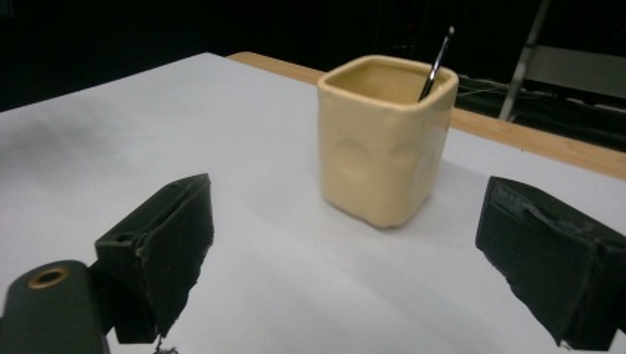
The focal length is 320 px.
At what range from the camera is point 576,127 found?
155.3cm

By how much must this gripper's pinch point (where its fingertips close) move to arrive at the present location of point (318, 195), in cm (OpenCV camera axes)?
(-0.3, 1.1, 18.6)

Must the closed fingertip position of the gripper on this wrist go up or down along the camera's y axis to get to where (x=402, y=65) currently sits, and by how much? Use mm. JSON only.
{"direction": "up", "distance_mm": 95}

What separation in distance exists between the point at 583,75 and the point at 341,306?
5.376 feet

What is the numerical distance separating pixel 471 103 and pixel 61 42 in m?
1.870

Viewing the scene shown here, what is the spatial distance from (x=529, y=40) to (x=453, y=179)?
4.687ft

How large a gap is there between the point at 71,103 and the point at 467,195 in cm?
55.8

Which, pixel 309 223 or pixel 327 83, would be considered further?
pixel 309 223

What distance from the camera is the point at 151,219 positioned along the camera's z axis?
6.8cm

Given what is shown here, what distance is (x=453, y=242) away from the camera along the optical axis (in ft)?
0.811

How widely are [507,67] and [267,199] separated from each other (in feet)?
7.028

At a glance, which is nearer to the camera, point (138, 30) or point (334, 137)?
point (334, 137)

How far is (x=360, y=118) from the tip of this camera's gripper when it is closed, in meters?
0.107

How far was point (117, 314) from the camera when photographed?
65mm

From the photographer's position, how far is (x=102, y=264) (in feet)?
0.201

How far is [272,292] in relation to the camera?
0.220 metres

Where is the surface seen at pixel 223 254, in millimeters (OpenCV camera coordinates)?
(-68, 60, 248)

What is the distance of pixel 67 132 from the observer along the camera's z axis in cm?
41.4

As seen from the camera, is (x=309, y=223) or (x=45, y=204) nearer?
(x=309, y=223)

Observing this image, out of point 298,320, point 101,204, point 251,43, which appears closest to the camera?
point 298,320

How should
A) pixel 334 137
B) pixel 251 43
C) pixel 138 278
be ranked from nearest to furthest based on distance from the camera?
pixel 138 278, pixel 334 137, pixel 251 43

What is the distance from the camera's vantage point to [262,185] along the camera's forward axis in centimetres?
31.4

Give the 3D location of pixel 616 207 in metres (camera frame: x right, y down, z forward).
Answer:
(0.258, 0.026, 0.270)

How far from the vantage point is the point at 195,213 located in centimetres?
8.1

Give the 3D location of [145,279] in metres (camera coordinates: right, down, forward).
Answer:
(-0.032, 0.020, 0.062)

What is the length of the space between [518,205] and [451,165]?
266mm

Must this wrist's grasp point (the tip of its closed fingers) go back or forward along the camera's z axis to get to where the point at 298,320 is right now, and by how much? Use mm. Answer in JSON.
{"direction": "forward", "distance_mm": 91}
